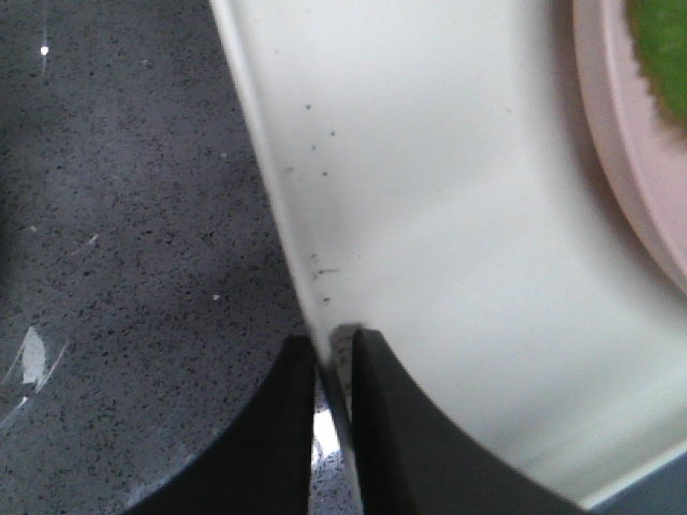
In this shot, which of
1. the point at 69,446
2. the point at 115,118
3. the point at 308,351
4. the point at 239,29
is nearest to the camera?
the point at 308,351

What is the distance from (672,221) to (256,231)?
200 millimetres

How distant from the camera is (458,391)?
14.7 centimetres

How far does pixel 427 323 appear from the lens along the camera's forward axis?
145mm

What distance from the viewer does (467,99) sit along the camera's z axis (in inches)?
5.77

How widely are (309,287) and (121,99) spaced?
0.704 feet

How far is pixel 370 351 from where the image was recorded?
10.4cm

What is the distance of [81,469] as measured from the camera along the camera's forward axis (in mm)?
259

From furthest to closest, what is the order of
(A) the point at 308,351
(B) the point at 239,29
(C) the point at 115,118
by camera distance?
(C) the point at 115,118, (B) the point at 239,29, (A) the point at 308,351

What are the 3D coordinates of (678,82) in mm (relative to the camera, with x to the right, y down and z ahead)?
(93, -41, 143)

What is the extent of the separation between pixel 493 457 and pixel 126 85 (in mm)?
292

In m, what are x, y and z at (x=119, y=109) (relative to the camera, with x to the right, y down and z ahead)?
(-0.119, -0.070, 0.299)

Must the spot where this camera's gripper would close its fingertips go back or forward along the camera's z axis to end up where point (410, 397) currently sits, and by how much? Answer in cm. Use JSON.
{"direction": "back", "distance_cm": 3.2}

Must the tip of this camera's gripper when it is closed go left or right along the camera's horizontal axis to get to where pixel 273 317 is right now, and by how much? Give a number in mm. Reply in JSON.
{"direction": "left", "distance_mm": 32}

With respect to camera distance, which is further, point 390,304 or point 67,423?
point 67,423

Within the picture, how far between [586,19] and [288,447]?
0.13 metres

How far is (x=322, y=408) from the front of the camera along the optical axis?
22.3 centimetres

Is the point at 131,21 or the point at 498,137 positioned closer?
the point at 498,137

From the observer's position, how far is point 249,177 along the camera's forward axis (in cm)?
30.0

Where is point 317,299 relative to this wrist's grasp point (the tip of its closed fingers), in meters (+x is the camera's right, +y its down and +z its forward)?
(-0.004, -0.012, 0.021)

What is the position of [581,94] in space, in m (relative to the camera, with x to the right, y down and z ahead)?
(0.070, -0.039, 0.150)

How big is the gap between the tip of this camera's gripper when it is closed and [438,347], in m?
0.04

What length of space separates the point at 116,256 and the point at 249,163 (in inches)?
3.45

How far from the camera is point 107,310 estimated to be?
27.6 cm

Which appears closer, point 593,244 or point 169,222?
point 593,244

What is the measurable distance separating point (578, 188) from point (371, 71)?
0.07 meters

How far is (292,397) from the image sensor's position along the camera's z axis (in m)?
0.09
